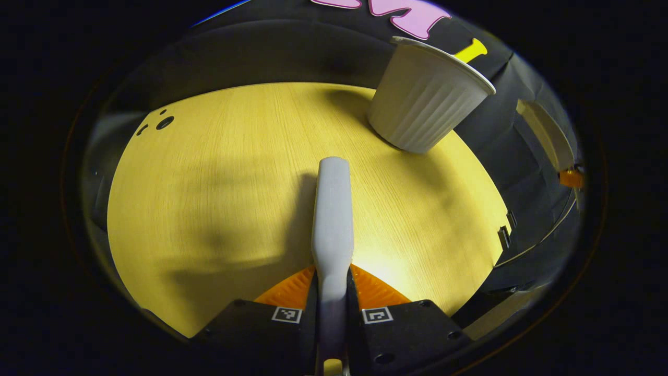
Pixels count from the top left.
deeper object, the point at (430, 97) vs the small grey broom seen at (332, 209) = the point at (430, 97)
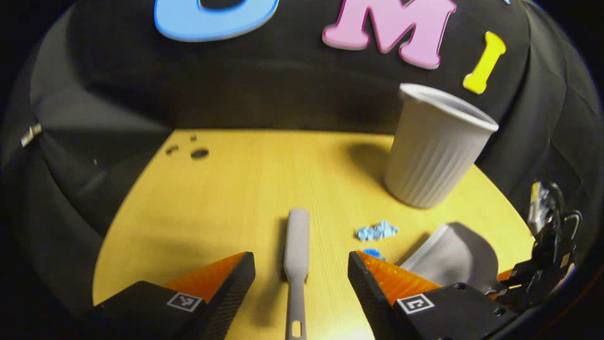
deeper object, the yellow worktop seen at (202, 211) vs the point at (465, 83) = the point at (465, 83)
